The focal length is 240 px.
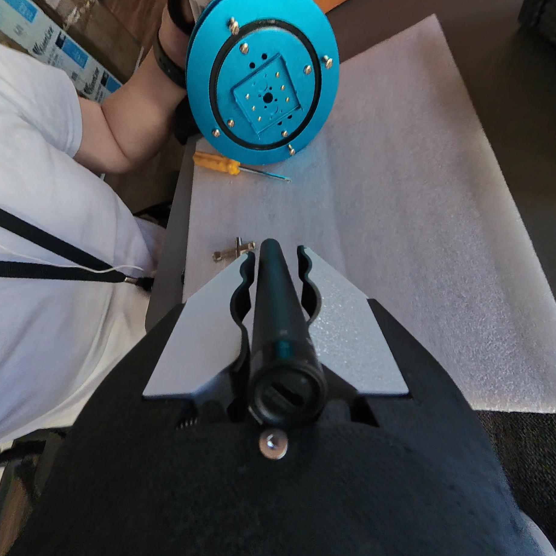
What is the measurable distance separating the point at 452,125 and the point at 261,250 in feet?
0.565

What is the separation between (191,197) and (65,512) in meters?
0.310

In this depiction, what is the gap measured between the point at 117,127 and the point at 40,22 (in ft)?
8.928

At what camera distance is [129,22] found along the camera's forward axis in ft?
9.815

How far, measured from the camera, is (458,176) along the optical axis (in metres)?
0.169

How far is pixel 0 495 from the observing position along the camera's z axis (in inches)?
59.73

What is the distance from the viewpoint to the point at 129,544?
0.129ft

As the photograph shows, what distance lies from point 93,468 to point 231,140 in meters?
0.227

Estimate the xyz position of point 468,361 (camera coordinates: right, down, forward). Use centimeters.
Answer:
(10.9, 4.7, 14.1)

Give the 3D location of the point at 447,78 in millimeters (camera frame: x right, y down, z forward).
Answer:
(135, -160, 192)

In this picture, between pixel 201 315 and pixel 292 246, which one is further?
pixel 292 246

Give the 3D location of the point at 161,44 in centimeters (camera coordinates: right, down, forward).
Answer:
(-14.1, -28.1, 28.7)

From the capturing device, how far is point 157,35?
0.950 feet

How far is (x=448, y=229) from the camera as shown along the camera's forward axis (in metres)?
0.164

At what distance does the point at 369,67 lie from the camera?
0.752 ft

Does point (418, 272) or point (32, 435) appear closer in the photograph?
point (418, 272)

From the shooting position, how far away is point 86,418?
59mm

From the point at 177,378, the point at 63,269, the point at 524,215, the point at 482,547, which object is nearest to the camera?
the point at 482,547

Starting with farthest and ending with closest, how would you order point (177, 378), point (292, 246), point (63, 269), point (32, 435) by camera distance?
point (32, 435) > point (63, 269) > point (292, 246) > point (177, 378)

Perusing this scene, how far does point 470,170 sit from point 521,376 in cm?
13.2

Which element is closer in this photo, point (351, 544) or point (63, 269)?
point (351, 544)

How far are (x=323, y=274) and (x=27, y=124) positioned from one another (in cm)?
39.3

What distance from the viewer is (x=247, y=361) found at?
76 millimetres
